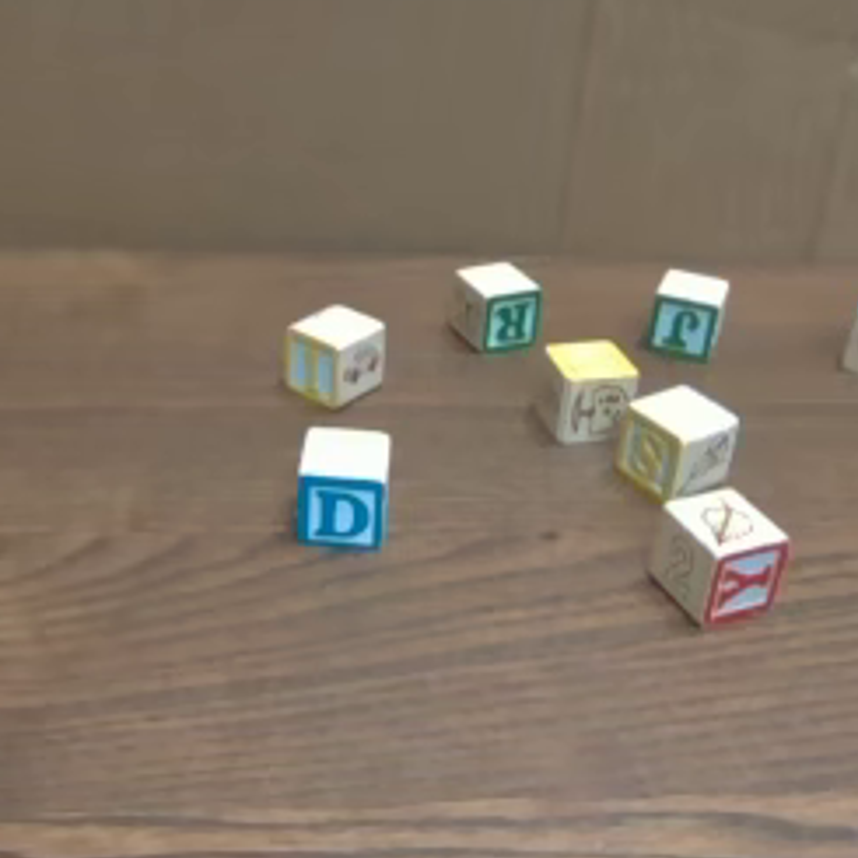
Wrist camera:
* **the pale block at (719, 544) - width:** 2 inches
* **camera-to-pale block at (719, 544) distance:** 14 inches
